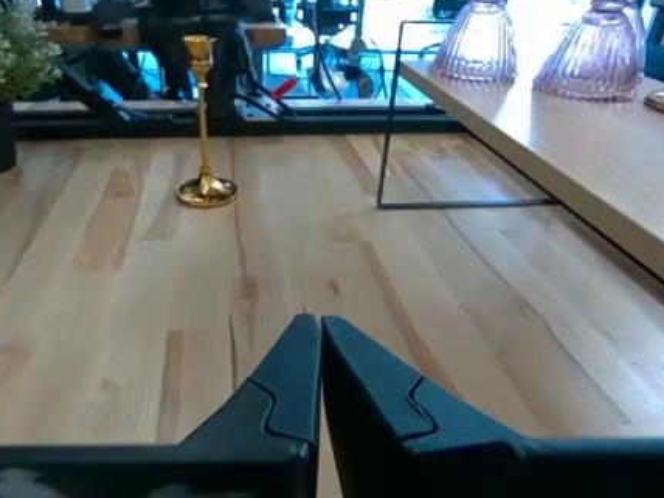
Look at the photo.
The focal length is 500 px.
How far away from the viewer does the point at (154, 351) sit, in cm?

It's roughly 32.6 centimeters from the lens.

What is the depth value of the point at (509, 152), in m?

Estimated at 0.292 meters.

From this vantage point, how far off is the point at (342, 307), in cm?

Estimated at 38.6 centimeters.

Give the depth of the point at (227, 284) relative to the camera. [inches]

It's roughly 15.7 inches from the lens.

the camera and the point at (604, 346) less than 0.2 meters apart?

no

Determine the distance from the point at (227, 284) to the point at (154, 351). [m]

0.090 meters

